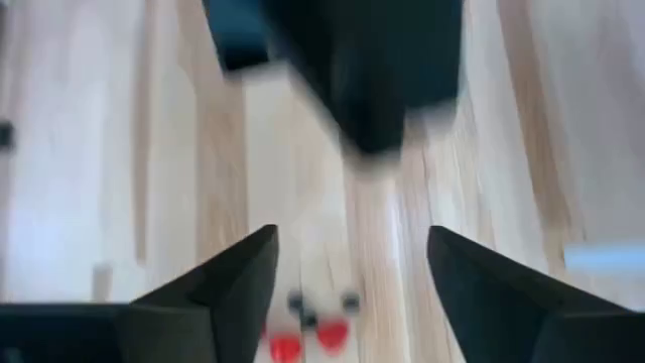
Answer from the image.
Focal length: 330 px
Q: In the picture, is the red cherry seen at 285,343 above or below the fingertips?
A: below
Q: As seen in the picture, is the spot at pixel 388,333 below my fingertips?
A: yes
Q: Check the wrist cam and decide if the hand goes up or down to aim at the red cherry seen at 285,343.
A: down
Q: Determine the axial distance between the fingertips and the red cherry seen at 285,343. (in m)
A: ~0.098 m
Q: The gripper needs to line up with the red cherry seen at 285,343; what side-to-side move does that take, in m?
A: left by 0.041 m
